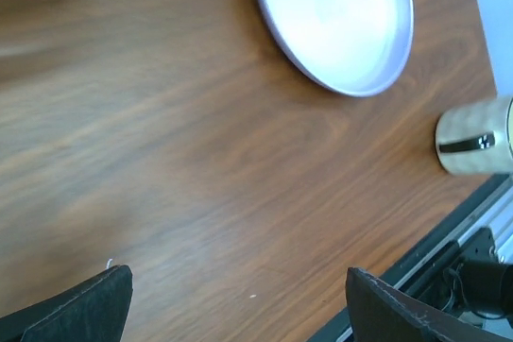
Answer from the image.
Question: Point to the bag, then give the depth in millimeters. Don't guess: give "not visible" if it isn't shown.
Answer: not visible

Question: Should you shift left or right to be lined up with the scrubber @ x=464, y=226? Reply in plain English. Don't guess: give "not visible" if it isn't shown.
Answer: not visible

